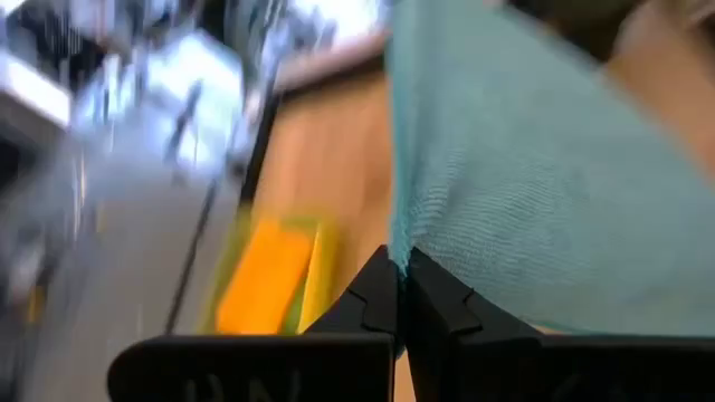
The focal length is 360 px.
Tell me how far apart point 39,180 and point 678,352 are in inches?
183.55

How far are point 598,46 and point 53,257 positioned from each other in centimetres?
371.0

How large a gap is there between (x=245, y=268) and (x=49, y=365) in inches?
102.33

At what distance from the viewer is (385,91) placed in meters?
0.70

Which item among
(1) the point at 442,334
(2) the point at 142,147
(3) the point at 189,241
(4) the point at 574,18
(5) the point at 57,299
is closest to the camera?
(1) the point at 442,334

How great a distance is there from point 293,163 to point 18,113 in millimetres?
4116

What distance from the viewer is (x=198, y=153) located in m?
2.71

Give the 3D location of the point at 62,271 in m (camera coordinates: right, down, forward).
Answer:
(-2.266, 0.512, 2.712)

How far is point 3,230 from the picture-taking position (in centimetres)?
316.2

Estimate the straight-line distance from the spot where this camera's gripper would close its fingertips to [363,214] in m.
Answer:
0.46

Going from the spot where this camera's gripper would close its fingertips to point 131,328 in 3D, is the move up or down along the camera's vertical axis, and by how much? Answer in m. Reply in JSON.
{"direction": "down", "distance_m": 0.696}

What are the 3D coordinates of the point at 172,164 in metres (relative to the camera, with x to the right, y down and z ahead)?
(-1.456, -0.308, 2.786)

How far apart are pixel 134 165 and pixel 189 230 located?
126.5cm

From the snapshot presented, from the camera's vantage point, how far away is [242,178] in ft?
2.40

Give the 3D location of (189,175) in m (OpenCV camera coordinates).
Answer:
(-1.240, -0.207, 2.607)

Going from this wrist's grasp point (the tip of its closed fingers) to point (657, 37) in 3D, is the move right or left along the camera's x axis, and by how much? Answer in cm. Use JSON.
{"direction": "right", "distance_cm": 40.2}

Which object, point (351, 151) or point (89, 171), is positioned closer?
point (351, 151)

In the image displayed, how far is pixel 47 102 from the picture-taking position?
133.13 inches

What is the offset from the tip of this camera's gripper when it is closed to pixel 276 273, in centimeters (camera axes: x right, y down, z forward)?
(-12.6, 7.6, 38.9)

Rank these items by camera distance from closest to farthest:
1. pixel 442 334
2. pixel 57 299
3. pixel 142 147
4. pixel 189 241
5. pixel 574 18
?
pixel 442 334
pixel 574 18
pixel 189 241
pixel 57 299
pixel 142 147

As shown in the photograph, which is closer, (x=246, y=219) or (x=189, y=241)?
(x=246, y=219)

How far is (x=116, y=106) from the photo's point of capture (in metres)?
3.30

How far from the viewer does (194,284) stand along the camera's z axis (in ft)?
6.59

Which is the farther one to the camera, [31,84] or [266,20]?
[31,84]

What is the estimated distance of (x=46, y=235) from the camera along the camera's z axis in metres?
3.03

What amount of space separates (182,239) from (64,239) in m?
1.49

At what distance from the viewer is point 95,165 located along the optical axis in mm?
3419
